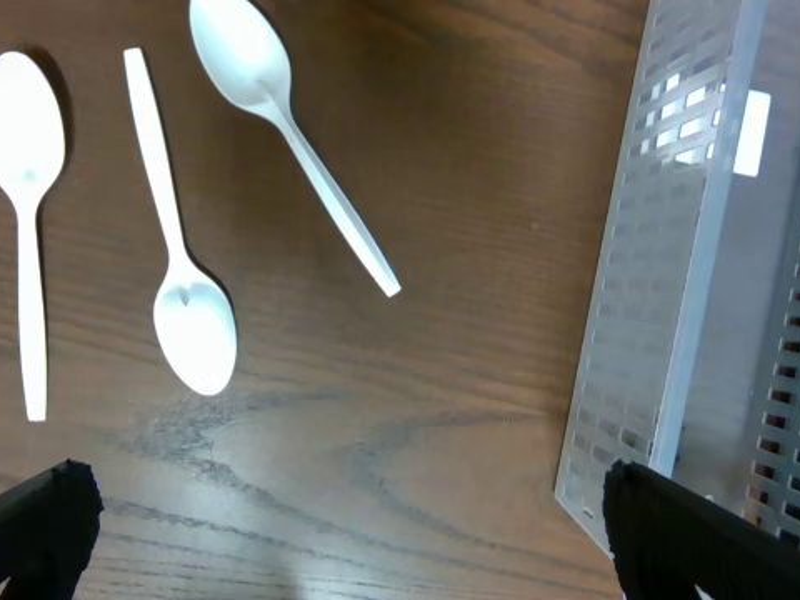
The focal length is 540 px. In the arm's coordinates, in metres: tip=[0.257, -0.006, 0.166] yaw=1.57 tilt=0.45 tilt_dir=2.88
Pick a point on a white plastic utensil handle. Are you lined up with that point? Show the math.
White plastic utensil handle: pixel (29, 265)
Where the gripper would land: (301, 359)
Gap right in the picture ≈ -0.128 m
Gap up in the picture ≈ 0.046 m
Picture right, in the arm's axes = (cos(yaw), sin(yaw)) = (cos(1.57), sin(1.57)) = (0.001, 1.000)
Picture up, in the arm's axes = (-sin(yaw), cos(yaw)) = (-1.000, 0.001)
Move = gap right * picture right + gap up * picture up = -0.128 * (0.001, 1.000) + 0.046 * (-1.000, 0.001) = (-0.046, -0.128) m
Goal = tip + move = (0.257, -0.006) + (-0.046, -0.128) = (0.211, -0.134) m
Length of the move = sqrt((-0.046)^2 + (-0.128)^2) = 0.136 m
Lined up (within 0.02 m)? 0.136 >= 0.02, so no
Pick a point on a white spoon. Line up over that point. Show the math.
White spoon: pixel (192, 307)
Where the gripper would land: (301, 359)
Gap right in the picture ≈ -0.053 m
Gap up in the picture ≈ 0.027 m
Picture right, in the arm's axes = (cos(yaw), sin(yaw)) = (cos(1.57), sin(1.57)) = (0.001, 1.000)
Picture up, in the arm's axes = (-sin(yaw), cos(yaw)) = (-1.000, 0.001)
Move = gap right * picture right + gap up * picture up = -0.053 * (0.001, 1.000) + 0.027 * (-1.000, 0.001) = (-0.027, -0.053) m
Goal = tip + move = (0.257, -0.006) + (-0.027, -0.053) = (0.230, -0.059) m
Length of the move = sqrt((-0.027)^2 + (-0.053)^2) = 0.059 m
Lined up before the move (within 0.02 m)? 0.059 >= 0.02, so no
